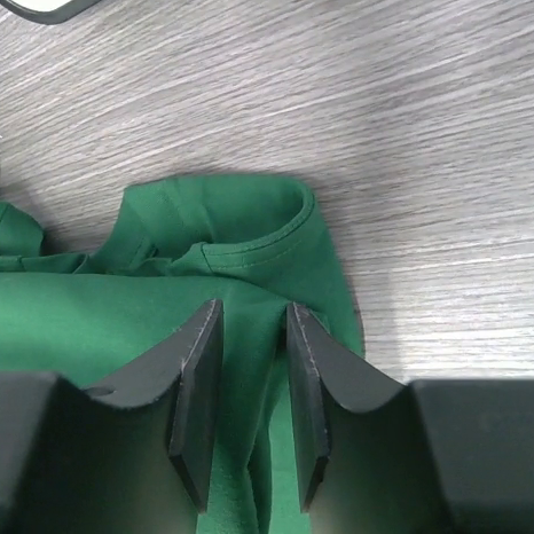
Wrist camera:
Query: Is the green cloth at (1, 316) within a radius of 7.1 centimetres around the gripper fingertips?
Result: No.
